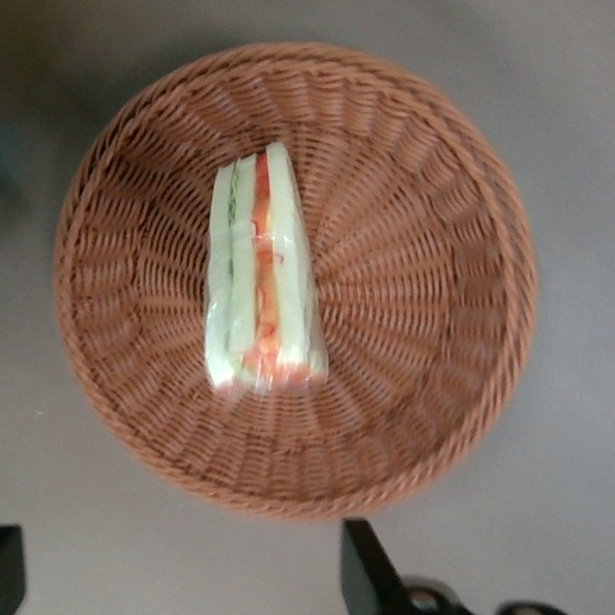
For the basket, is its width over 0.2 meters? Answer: yes
